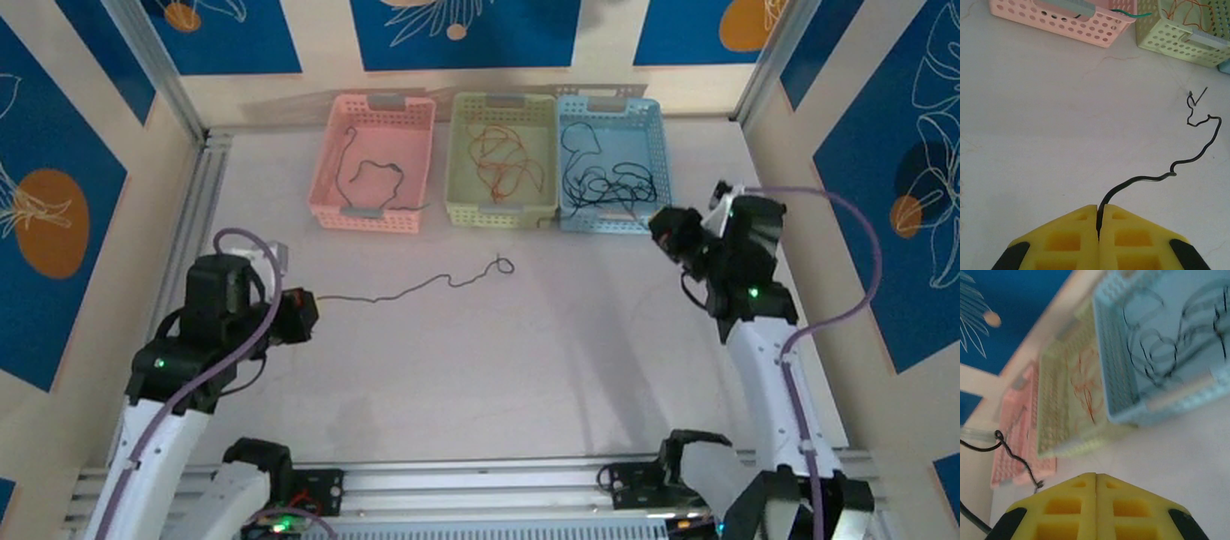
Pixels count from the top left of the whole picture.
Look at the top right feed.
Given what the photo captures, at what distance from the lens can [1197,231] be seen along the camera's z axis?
357mm

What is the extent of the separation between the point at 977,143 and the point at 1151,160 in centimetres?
25.3

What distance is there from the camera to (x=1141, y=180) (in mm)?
343

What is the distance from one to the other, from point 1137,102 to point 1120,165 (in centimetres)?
11.6

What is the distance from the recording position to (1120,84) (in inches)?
14.88

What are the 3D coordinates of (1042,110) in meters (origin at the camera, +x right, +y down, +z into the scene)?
(-0.075, -0.035, 0.314)

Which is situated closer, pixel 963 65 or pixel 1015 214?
pixel 1015 214

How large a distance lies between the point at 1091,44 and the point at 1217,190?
34.2 cm

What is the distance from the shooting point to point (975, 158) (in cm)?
26.7

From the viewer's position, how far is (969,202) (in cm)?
25.3

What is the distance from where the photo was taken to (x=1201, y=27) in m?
0.50

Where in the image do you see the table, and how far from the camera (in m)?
(1029, 112), 0.306 m

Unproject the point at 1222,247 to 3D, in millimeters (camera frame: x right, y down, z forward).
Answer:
(215, 189, 366)

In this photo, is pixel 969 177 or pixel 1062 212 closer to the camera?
pixel 969 177

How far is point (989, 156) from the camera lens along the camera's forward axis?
0.897 feet

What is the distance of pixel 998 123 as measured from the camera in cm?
28.8

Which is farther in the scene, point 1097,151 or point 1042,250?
point 1097,151

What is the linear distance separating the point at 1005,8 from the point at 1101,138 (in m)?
0.23
